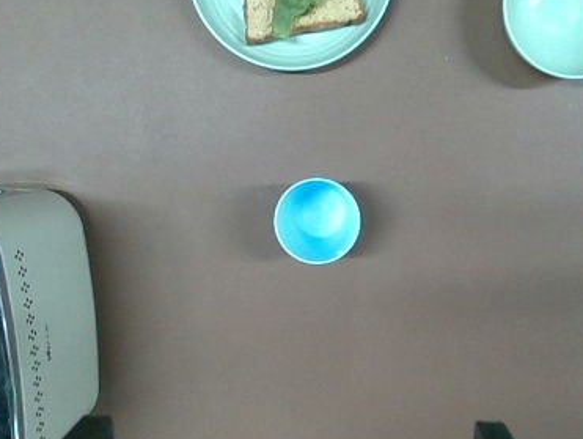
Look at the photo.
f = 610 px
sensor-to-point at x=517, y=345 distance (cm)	62.5
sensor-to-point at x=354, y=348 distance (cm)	64.0
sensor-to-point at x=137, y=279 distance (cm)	64.9
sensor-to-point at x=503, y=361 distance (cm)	62.8
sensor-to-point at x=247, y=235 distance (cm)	63.5
